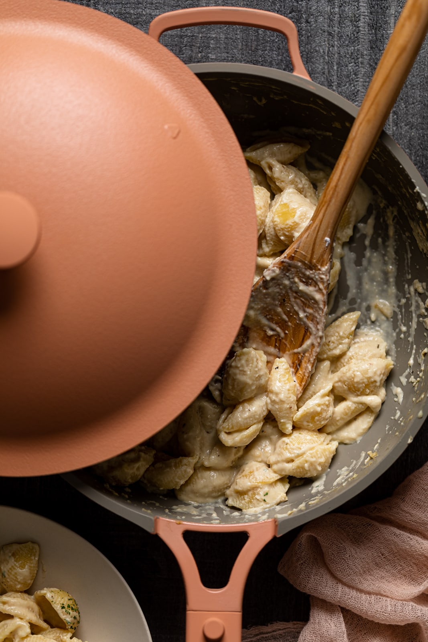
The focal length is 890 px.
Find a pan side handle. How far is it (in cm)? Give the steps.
Location: (233, 19)
Edges: (155, 18), (297, 37)
Span in pixels = sqrt((297 - 155)^2 + (37 - 18)^2) = 143 px
Actual span: about 8.1 cm
Distance = focal length * actual span / span in pixels = 890 * 8.1 / 143 = 50.4 cm
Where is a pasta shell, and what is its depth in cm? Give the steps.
Location: (58, 608)
Edges: (36, 590), (78, 626)
Span in pixels = sqrt((78 - 36)^2 + (626 - 590)^2) = 55 px
Actual span: about 3.4 cm
Distance = focal length * actual span / span in pixels = 890 * 3.4 / 55 = 55.0 cm
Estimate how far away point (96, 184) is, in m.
0.405
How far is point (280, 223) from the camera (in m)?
0.542
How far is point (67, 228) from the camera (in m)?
0.401
